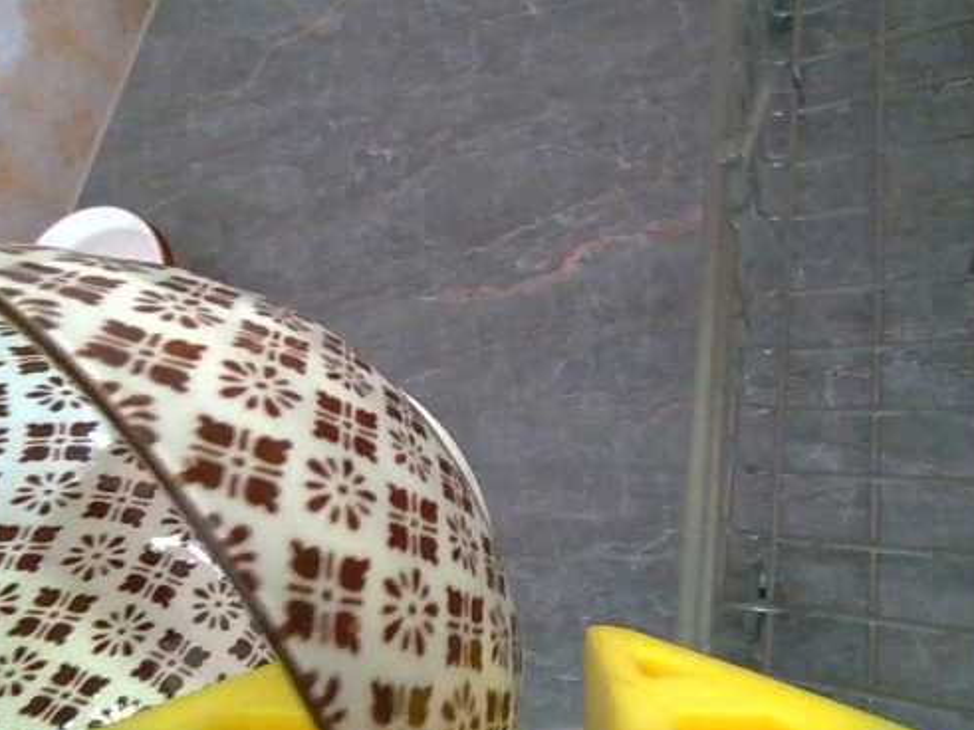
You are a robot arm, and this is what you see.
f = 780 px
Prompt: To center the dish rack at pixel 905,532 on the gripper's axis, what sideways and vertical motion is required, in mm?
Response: right 188 / down 149

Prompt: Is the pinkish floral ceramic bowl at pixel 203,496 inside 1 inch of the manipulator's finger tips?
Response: nope

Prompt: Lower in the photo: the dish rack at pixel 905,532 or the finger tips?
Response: the finger tips

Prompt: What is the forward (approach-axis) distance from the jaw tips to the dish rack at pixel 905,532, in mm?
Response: 218

